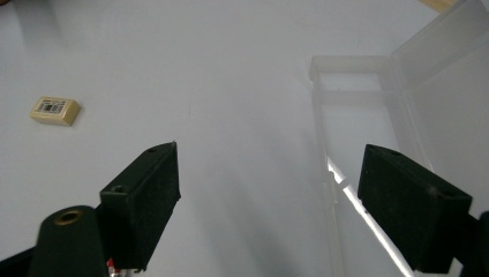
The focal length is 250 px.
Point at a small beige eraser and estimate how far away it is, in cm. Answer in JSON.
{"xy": [54, 111], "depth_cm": 22.2}
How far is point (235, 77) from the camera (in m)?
0.251
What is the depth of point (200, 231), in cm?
18.1
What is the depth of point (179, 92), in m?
0.244
